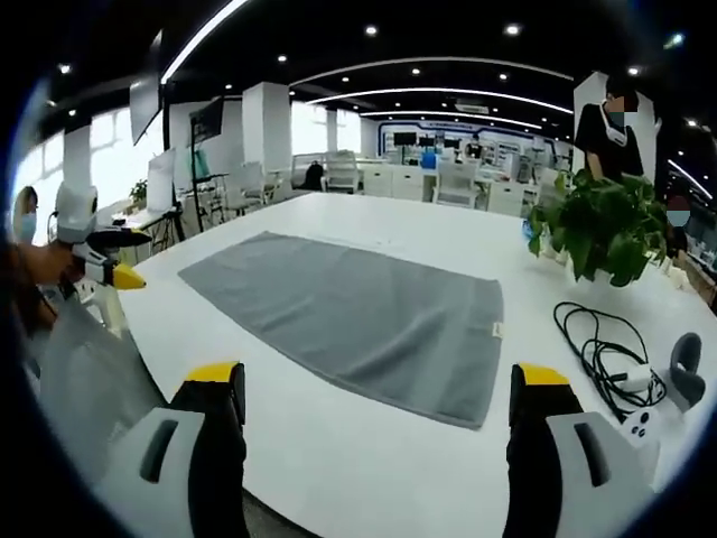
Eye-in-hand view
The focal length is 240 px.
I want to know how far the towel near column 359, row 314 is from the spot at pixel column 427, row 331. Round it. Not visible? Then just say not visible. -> 0.1 m.
